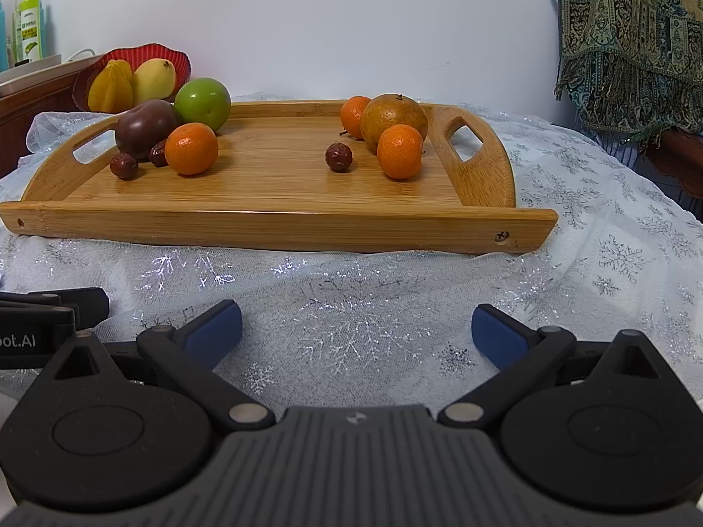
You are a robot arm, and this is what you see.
Of the small mandarin at (399,153) and the red bowl, the one nearer the lens is the small mandarin.
For the small mandarin at (399,153), the width is 1.2 in.
The distance separating the wooden tray at (269,191) and the brownish round fruit at (388,111) is roughly 4.2 in.
